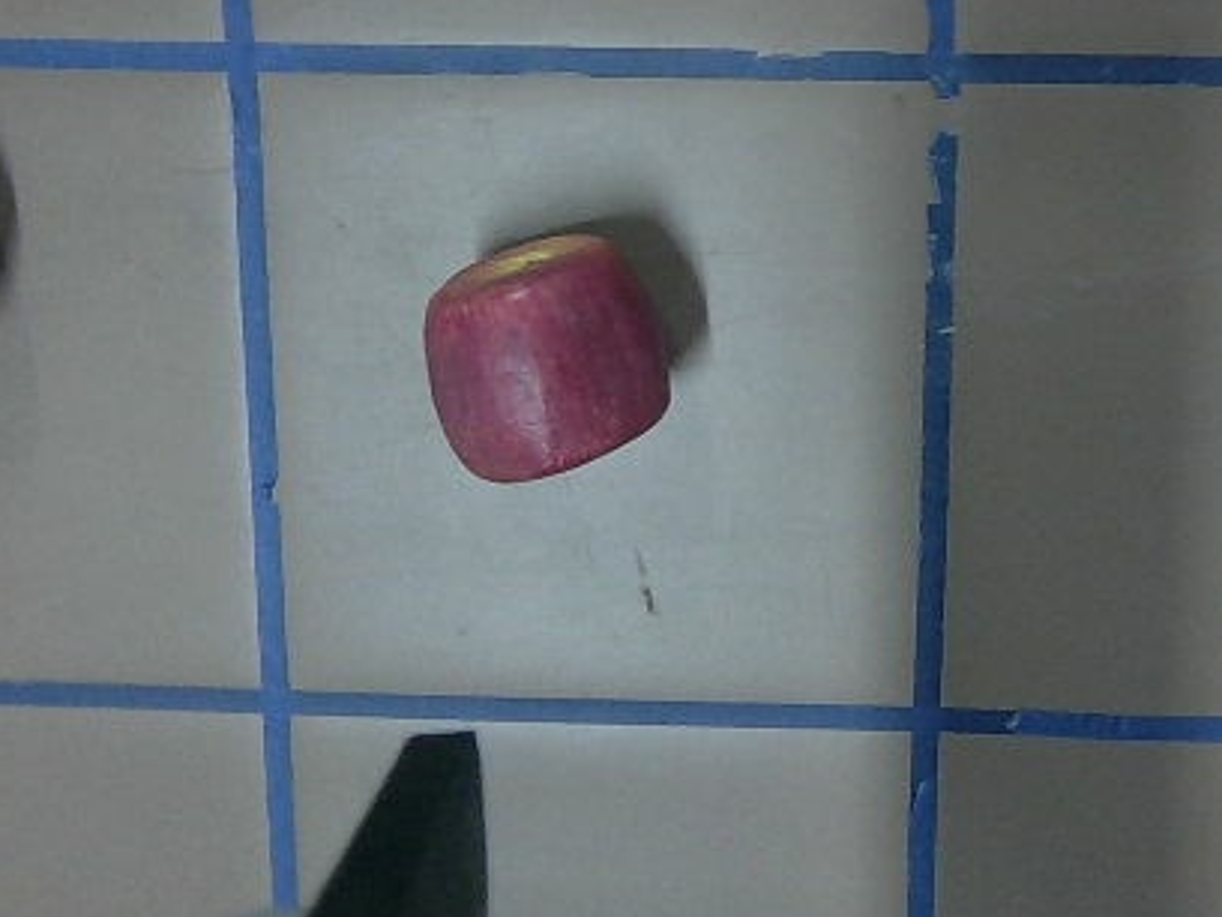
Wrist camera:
(1) Give me the width of the red apple located at (546,349), please.
Solution: ~74 mm.
